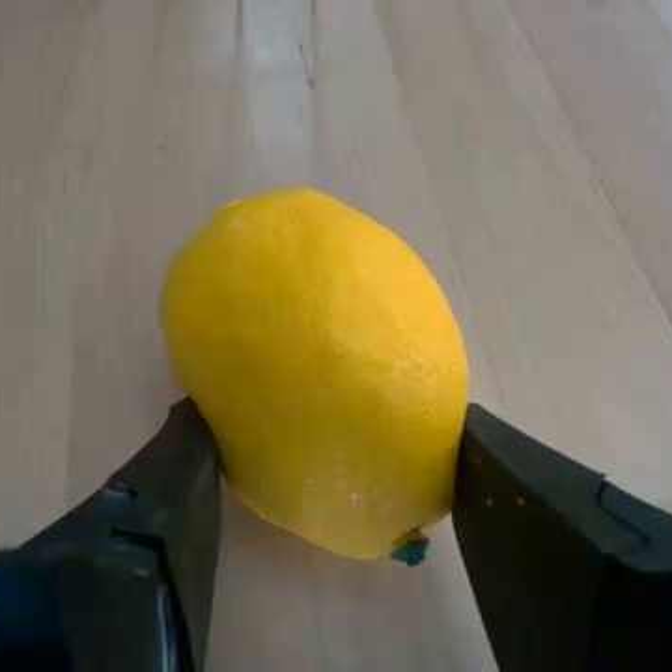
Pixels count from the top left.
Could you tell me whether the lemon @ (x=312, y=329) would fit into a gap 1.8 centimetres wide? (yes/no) no
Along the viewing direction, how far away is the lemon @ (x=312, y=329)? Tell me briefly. The depth of the lemon @ (x=312, y=329) is 87 millimetres.
